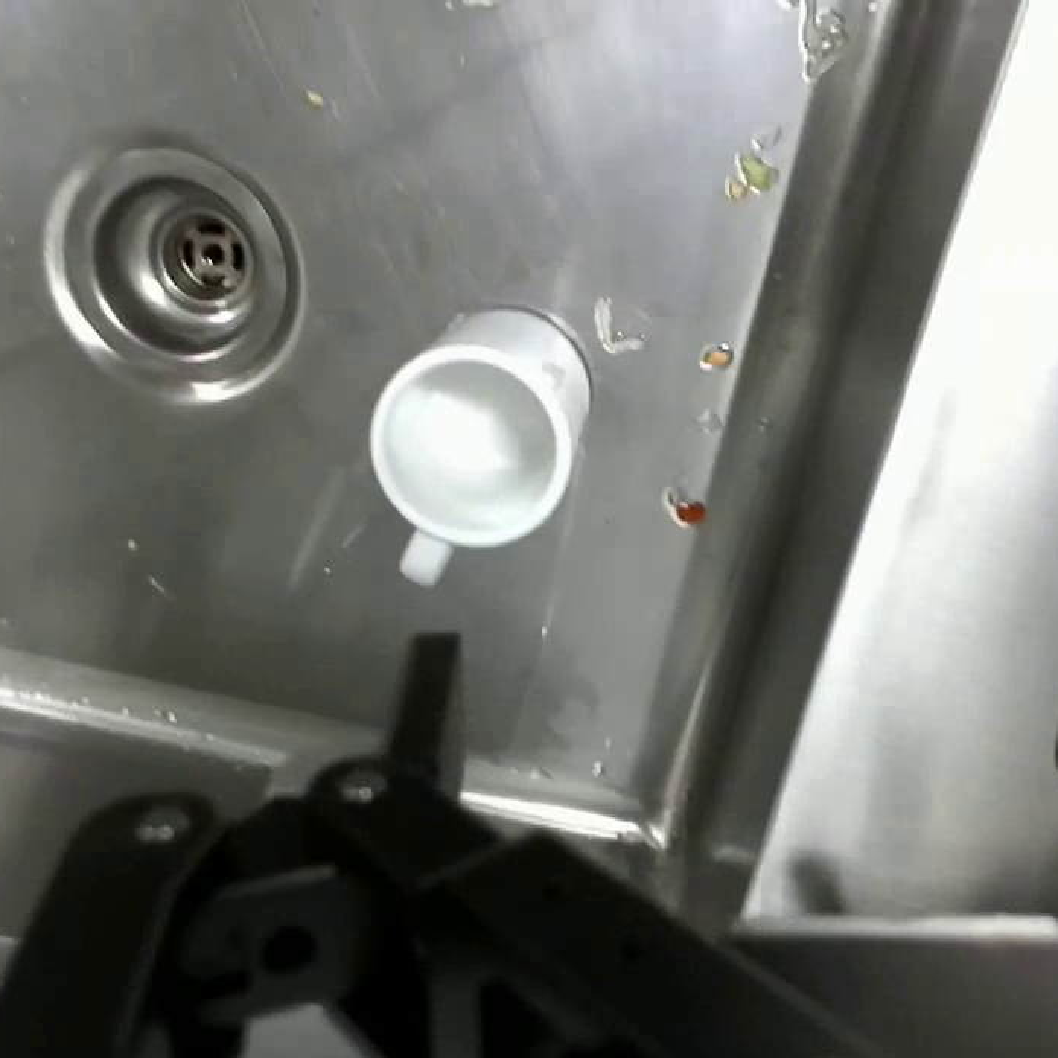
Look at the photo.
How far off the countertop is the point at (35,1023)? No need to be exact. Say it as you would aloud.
Thirty-one centimetres
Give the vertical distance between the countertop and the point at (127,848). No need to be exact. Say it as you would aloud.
Twenty-nine centimetres
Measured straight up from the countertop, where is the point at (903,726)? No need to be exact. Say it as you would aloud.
Zero centimetres
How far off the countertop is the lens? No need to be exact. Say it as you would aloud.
Thirty-seven centimetres
